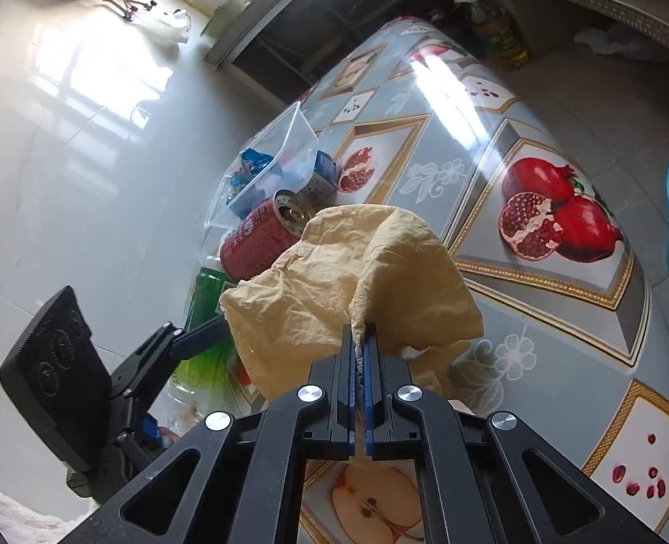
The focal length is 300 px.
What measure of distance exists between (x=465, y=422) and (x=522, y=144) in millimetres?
180

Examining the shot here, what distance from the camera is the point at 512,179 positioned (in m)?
0.155

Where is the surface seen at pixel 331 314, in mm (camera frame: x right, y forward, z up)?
(-2, 124, -18)

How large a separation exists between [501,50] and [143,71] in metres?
1.189

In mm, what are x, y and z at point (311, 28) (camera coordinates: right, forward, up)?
(-155, 1152, 1228)

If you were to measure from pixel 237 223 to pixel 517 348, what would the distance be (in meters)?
0.316

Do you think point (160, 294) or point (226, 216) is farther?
point (160, 294)

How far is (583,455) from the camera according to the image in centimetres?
7.5

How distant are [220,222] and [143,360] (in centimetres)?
19.5

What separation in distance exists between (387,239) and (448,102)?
7.68 inches

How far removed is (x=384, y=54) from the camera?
38.7 centimetres

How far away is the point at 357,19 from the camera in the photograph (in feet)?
3.363

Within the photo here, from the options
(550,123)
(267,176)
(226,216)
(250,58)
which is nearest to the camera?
(267,176)

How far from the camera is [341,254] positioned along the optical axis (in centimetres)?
14.4

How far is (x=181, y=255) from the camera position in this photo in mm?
584

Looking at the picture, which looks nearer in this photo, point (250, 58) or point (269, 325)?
point (269, 325)

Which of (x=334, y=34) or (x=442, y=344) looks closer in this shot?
(x=442, y=344)

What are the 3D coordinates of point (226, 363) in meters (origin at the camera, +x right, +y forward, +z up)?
(-0.123, 0.314, -0.103)

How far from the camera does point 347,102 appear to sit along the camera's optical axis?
0.398 meters

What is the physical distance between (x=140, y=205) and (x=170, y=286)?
196 millimetres

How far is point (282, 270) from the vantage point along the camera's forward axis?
141 mm

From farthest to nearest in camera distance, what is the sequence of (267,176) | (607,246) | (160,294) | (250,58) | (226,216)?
(250,58), (160,294), (226,216), (267,176), (607,246)

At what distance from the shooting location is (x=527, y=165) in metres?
0.151
